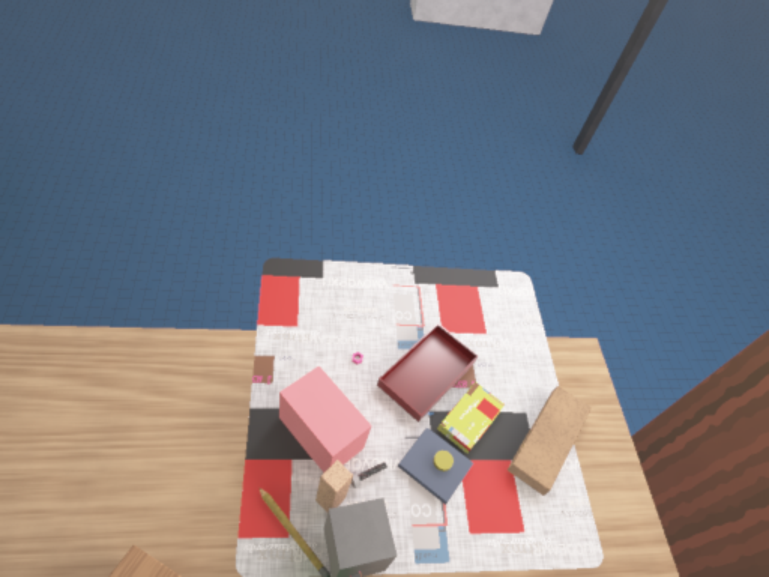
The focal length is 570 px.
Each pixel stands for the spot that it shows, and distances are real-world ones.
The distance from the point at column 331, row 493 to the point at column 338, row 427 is 6.5 cm.
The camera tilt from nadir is 38°.
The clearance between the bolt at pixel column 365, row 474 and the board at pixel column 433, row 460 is 1.3 cm.
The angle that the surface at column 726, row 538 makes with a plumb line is 0°.
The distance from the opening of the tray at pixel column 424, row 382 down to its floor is 1.6 cm.
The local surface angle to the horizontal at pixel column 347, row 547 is 0°.
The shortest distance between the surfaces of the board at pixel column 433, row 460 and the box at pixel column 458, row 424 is 0.8 cm.
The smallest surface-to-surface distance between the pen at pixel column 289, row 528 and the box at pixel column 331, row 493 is 3.2 cm.
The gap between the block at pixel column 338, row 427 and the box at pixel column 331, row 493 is 0.8 cm.
